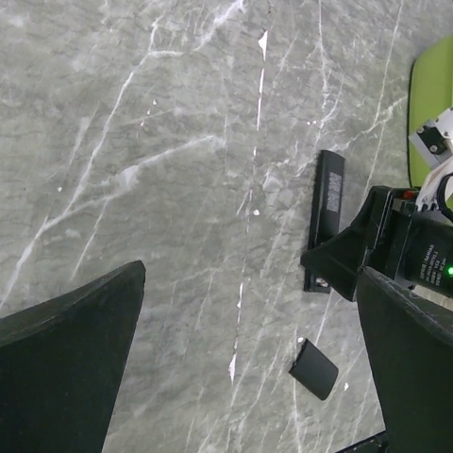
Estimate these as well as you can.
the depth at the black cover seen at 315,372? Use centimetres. 38.9 centimetres
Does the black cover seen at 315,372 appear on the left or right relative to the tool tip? right
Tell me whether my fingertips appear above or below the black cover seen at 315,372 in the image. above
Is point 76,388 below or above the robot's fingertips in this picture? below
